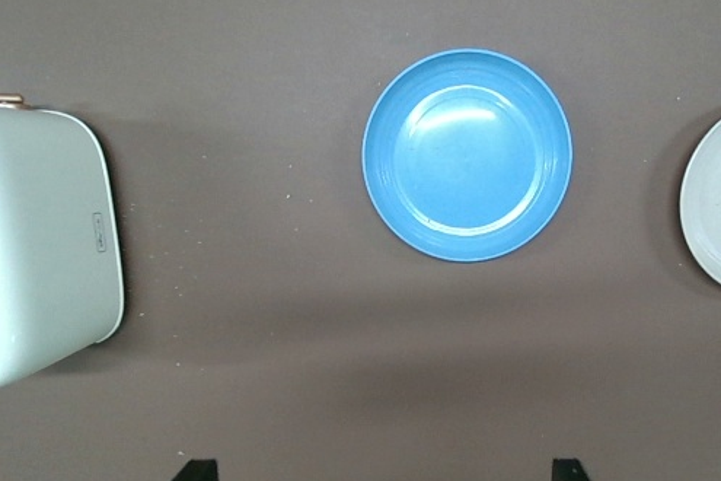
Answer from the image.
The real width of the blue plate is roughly 19.8 centimetres.
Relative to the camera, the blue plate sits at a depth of 54.7 centimetres.
